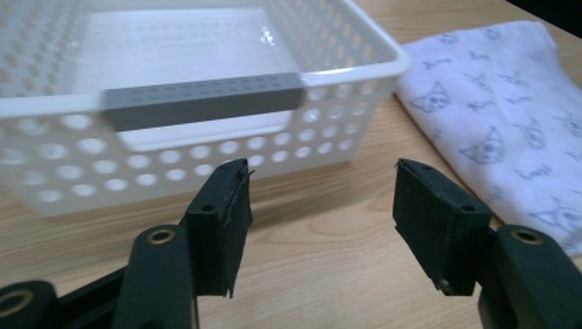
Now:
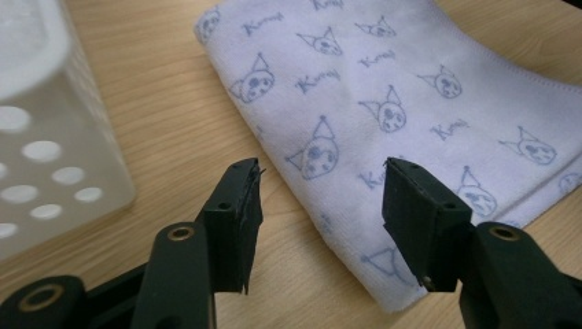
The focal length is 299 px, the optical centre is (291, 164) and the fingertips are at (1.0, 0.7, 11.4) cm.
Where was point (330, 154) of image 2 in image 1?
[499, 151]
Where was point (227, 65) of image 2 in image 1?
[410, 86]
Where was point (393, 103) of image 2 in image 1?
[535, 130]
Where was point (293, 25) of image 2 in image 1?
[458, 67]
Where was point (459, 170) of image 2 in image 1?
out of view
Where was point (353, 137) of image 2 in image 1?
[512, 145]
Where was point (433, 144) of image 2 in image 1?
[568, 162]
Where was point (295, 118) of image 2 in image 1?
[470, 125]
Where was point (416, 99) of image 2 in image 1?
[552, 131]
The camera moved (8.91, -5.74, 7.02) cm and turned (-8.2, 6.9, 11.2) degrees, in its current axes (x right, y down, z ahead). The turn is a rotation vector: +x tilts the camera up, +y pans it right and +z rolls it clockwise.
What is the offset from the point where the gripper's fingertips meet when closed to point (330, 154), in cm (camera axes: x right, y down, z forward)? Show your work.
In image 1: (499, 151)
Lens distortion: small
Without the rotation = (499, 151) rotated by (8.2, -6.9, -11.2) degrees = (444, 75)
Parallax in x = 444 - 330 = 114 px
Pixels from centre = 444 - 291 = 153 px
Depth = (focal length × move right - pixels from centre × move ahead) / parallax = (299 × 8.91 - 153 × 7.02) / 114 = (2664.09 - 1074.06) / 114 = 1590.03 / 114 = 13.9 cm
Right of the camera = (x - centre x) × depth / focal length = (330 - 291) × 13.9 / 299 = 1.8 cm
Down from the camera = (y - centre y) × depth / focal length = (154 - 164) × 13.9 / 299 = -0.5 cm
Offset = (right, down, depth) - fingertips = (1.8, -0.5, 13.9) - (1.0, 0.7, 11.4) = (0.8, -1.2, 2.5) cm
Would closing now pinch that exact spot? no
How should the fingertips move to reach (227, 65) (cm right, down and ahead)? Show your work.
In image 1: (410, 86)
Lens distortion: small
Without the rotation = (410, 86) rotated by (8.2, -6.9, -11.2) degrees = (354, 23)
Parallax in x = 354 - 227 = 127 px
Pixels from centre = 354 - 291 = 63 px
Depth = (focal length × move right - pixels from centre × move ahead) / parallax = (299 × 8.91 - 63 × 7.02) / 127 = (2664.09 - 442.26) / 127 = 2221.83 / 127 = 17.5 cm
Right of the camera = (x - centre x) × depth / focal length = (227 - 291) × 17.5 / 299 = -3.7 cm
Down from the camera = (y - centre y) × depth / focal length = (65 - 164) × 17.5 / 299 = -5.8 cm
Offset = (right, down, depth) - fingertips = (-3.7, -5.8, 17.5) - (1.0, 0.7, 11.4) = (-4.7, -6.5, 6.1) cm
Would closing now pinch that exact spot? no
